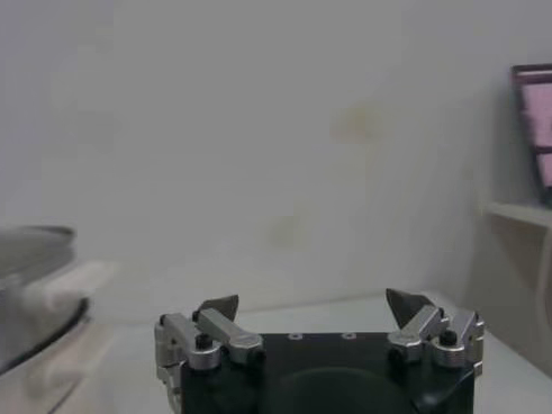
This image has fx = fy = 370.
Work out which of the spot at pixel (59, 356) and the spot at pixel (182, 233) is closer to the camera. Answer: The spot at pixel (59, 356) is the nearer one.
For the spot at pixel (144, 331) and the spot at pixel (200, 365), which is farther from the camera? Answer: The spot at pixel (144, 331).
Camera-to-spot at pixel (479, 397) range? In inches, please. Answer: Around 15.7 inches.
How far are the spot at pixel (144, 331) and the spot at pixel (451, 108) from each other? In inches, please. Answer: approx 26.7 inches
What's the depth to the spot at pixel (175, 122)? In inches, please. Answer: It's roughly 24.2 inches from the lens.
